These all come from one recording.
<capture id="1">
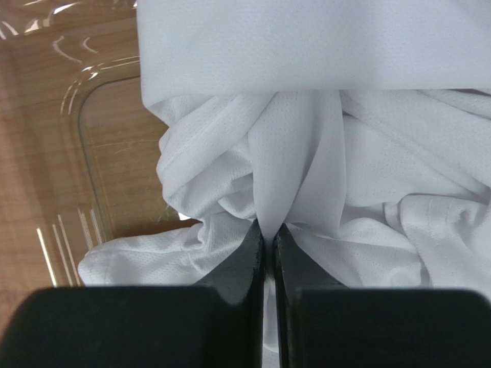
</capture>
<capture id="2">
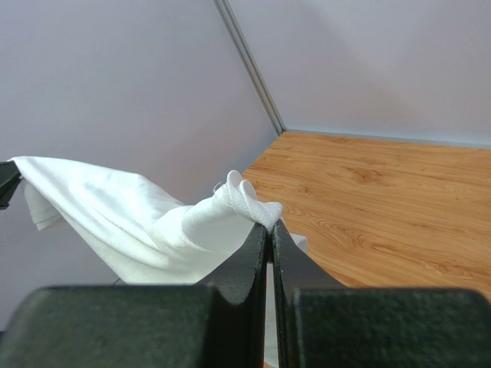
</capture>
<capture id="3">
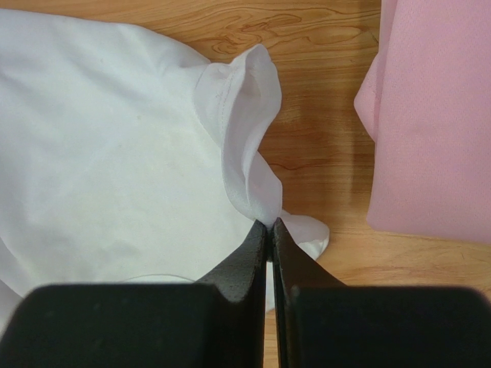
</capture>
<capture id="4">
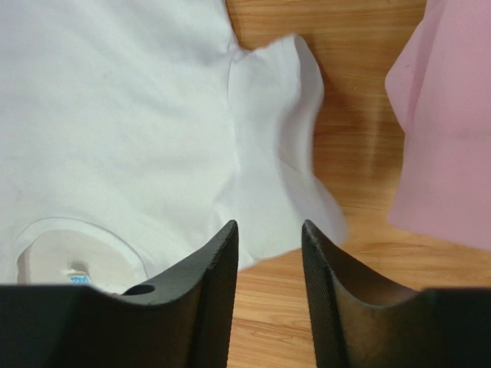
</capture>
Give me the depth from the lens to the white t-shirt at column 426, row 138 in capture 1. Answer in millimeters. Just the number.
124

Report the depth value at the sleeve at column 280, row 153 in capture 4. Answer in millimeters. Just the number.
239

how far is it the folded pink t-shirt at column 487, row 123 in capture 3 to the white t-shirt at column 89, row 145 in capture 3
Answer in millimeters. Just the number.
323

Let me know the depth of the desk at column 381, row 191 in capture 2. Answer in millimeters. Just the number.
769

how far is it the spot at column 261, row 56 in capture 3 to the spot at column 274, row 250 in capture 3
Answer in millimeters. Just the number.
121

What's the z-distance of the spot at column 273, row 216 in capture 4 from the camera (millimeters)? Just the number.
260

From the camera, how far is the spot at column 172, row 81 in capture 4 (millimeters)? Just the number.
274

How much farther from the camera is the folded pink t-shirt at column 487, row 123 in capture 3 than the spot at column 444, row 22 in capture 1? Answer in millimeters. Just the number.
59

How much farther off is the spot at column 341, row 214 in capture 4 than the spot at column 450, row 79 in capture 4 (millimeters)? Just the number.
125

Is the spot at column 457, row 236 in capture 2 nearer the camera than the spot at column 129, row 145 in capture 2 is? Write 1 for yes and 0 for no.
1

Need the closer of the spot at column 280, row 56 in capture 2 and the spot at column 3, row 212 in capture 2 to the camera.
spot at column 3, row 212 in capture 2

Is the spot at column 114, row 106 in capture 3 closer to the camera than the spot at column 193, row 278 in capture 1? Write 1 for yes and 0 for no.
0

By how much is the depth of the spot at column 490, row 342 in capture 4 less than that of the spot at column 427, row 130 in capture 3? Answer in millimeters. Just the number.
142

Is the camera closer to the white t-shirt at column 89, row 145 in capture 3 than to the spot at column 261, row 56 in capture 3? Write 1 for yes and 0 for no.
0

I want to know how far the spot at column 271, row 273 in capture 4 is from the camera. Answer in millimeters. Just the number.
292

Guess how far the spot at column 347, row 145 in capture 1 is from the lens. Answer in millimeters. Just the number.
135

